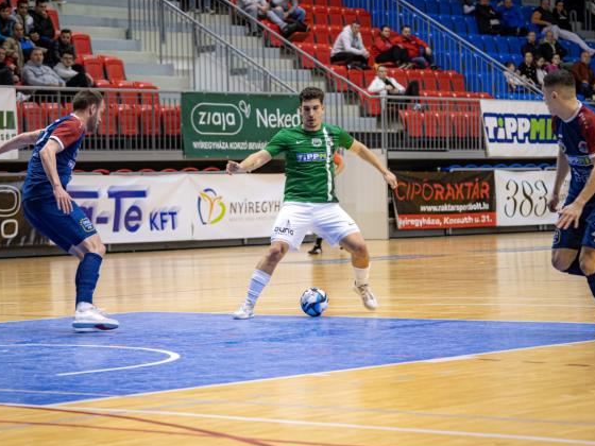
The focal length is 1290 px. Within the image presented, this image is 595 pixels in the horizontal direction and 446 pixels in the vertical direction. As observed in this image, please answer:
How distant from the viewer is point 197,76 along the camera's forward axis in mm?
28270

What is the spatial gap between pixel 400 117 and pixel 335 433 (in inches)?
932

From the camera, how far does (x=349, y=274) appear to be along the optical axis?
1789cm

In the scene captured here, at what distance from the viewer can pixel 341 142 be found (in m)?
12.6

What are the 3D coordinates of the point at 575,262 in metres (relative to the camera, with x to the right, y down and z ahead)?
(2.15, 0.31, 10.06)

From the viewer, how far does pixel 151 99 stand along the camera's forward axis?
25.5 metres

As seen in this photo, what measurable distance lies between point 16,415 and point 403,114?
2324 centimetres

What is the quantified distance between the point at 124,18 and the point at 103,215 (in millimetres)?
6445

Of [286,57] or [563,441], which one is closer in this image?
[563,441]

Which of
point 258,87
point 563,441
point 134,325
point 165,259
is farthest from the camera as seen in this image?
point 258,87

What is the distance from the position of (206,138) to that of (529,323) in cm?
1593

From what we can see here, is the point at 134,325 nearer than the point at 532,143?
Yes

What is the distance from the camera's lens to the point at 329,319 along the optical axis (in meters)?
11.8

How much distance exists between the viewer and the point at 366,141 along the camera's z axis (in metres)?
28.9

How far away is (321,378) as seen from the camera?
25.8ft

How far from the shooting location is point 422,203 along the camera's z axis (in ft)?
96.9

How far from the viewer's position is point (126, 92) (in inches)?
996

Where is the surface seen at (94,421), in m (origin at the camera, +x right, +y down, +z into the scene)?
(-1.01, 0.99, 6.40)

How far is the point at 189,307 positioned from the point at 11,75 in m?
11.6

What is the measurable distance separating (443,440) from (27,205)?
6.51 meters

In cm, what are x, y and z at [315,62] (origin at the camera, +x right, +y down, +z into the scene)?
(40, -365, 2929)

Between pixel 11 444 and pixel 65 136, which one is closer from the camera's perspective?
pixel 11 444

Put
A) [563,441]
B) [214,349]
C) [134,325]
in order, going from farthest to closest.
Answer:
[134,325] → [214,349] → [563,441]
